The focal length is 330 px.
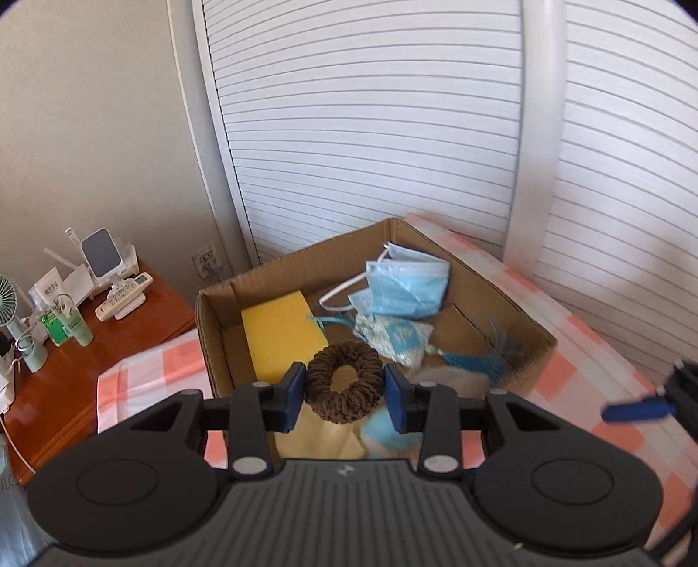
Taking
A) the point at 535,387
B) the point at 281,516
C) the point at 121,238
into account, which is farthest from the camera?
the point at 121,238

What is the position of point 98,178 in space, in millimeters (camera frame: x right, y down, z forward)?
(-587, -270, 575)

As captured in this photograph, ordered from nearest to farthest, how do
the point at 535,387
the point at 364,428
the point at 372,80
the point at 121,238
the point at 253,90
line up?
the point at 364,428 < the point at 535,387 < the point at 372,80 < the point at 253,90 < the point at 121,238

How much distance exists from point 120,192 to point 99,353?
1.408ft

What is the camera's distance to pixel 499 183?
402mm

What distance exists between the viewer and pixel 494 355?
0.274 metres

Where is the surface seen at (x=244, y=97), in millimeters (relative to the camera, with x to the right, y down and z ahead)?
(-226, -438, 617)

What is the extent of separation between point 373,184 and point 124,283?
0.521 metres

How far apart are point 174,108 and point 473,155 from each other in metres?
0.719

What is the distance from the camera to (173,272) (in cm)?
85.2

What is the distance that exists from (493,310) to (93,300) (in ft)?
2.374

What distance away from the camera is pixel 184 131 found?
2.314 feet

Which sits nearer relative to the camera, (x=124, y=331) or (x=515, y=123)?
(x=515, y=123)

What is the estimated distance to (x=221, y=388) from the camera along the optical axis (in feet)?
0.792

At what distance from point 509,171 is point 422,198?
6.31 inches

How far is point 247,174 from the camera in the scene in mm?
779

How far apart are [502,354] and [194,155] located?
84.8cm

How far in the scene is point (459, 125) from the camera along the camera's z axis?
39.0cm

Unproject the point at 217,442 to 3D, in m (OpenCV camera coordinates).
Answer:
(-0.118, 0.140, 0.264)

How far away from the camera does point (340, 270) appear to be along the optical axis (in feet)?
1.275

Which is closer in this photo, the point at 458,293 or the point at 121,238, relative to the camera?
the point at 458,293

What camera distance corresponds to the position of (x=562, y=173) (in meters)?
0.305
